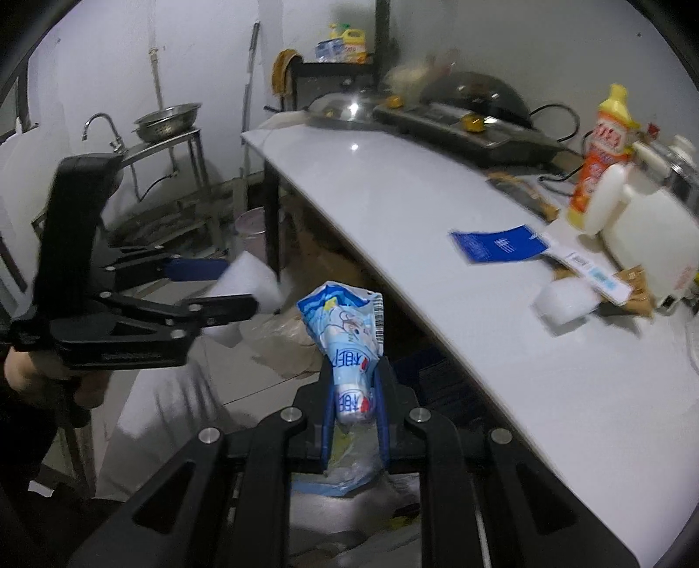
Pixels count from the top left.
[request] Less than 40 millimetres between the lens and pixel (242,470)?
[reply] No
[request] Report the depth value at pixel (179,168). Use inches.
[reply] Maybe 45.5 inches.
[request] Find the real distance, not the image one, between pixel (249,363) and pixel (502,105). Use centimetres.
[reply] Approximately 109.5 centimetres.
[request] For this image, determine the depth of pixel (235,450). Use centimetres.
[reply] I'd say 6.4 centimetres.
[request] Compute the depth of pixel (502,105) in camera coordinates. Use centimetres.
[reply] 40.5 centimetres.
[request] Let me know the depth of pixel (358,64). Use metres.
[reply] 0.768 metres or so.
